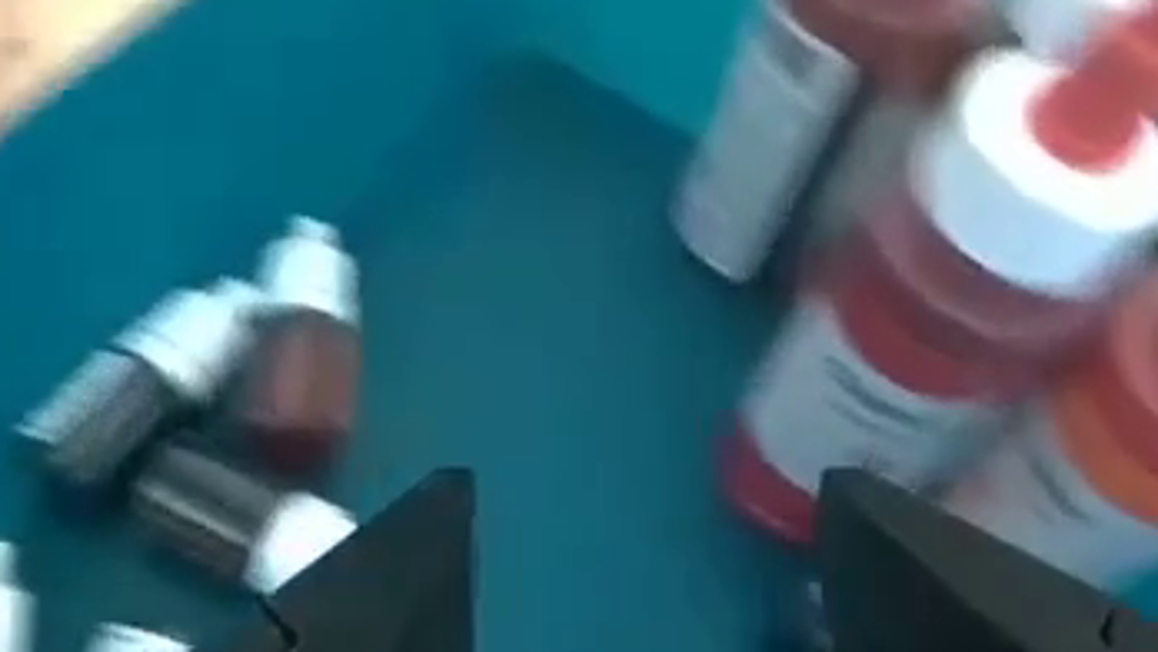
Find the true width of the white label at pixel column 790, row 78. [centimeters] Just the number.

2.1

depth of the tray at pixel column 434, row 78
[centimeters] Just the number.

24.1

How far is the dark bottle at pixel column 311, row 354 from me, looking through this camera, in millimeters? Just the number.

190

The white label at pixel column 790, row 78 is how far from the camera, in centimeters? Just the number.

18.7

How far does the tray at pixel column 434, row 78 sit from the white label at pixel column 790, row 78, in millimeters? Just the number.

87

